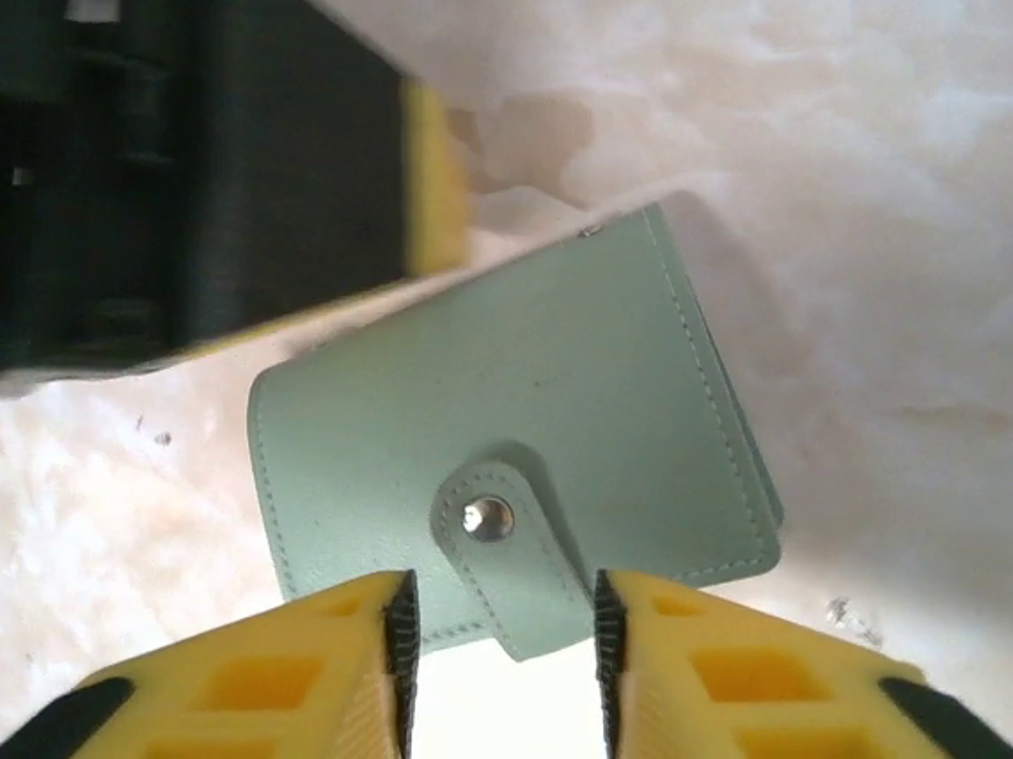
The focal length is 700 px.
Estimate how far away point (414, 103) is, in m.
0.120
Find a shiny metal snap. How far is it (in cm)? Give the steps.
Position in the image: (490, 520)
Edge pixels: (463, 518), (513, 518)
Apparent size = 513 - 463 = 50 px
Physical size ≈ 1.1 cm
Distance = focal length · physical size / apparent size = 700 · 1.1 / 50 = 15.4 cm
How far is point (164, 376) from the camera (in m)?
0.198
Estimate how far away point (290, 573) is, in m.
0.160
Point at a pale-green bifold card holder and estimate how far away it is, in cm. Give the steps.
Position in the image: (529, 431)
Edge pixels: (434, 297), (569, 643)
Apparent size = √((569 - 434)² + (643 - 297)²) = 371 px
Physical size ≈ 7.9 cm
Distance = focal length · physical size / apparent size = 700 · 7.9 / 371 = 14.9 cm
